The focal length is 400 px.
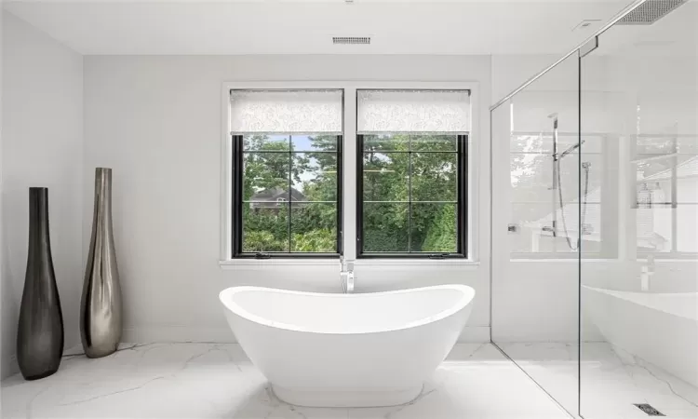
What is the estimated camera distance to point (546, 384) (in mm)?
2328

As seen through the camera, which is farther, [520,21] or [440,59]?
[440,59]

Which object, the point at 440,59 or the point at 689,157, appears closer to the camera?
the point at 689,157

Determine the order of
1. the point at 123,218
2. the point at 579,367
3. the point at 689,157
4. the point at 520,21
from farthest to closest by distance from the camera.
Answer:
the point at 123,218 → the point at 520,21 → the point at 579,367 → the point at 689,157

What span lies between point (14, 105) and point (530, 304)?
11.4 feet

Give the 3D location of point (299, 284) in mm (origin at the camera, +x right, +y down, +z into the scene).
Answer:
(-387, 582, 3105)

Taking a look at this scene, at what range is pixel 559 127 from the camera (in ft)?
7.07

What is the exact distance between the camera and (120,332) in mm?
2926

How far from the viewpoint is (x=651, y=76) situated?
5.52 feet

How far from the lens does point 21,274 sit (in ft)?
8.43

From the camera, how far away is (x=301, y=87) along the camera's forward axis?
3.08m

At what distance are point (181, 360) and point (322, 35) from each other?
2428 millimetres

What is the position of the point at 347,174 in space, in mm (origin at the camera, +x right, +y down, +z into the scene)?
(-11, -270, 3098)

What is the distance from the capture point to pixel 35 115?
2.66m

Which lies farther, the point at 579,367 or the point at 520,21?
the point at 520,21

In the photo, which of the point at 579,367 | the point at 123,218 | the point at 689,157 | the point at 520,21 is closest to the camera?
the point at 689,157

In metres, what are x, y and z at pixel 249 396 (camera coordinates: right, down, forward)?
(-0.56, 1.06, 2.26)

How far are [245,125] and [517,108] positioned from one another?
1.98m

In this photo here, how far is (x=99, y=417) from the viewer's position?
2.04 m

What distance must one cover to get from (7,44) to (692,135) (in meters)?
3.63

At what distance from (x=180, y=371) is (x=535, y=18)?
3.15 m

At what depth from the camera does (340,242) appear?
3.22 m

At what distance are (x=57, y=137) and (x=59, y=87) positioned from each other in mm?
366
